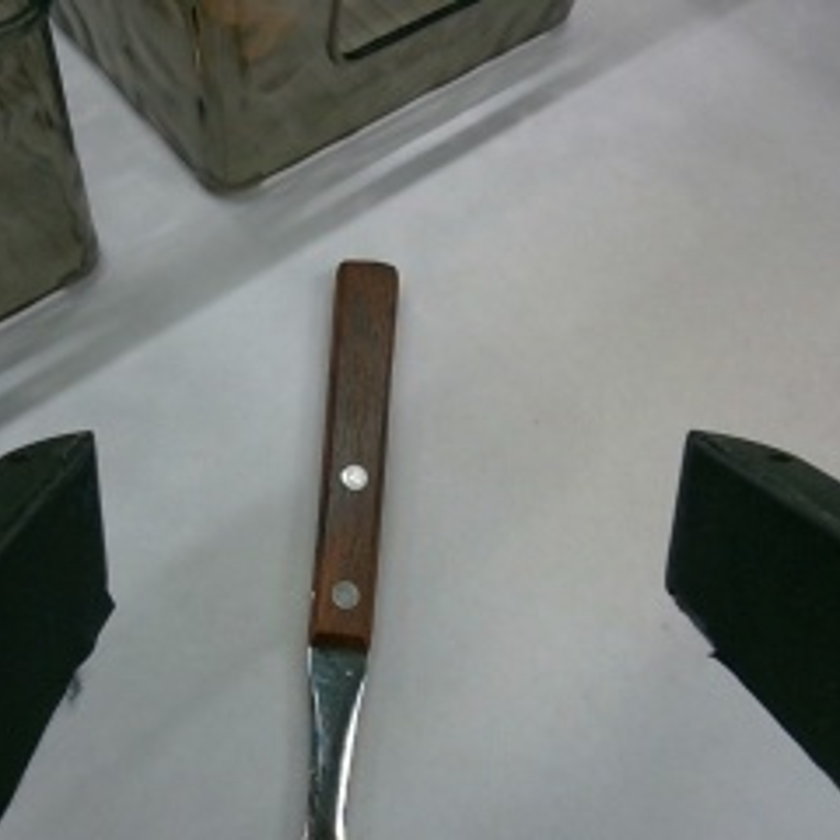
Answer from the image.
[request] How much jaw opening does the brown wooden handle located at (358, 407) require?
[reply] 1.4 cm
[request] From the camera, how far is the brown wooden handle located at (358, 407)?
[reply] 18.0 cm
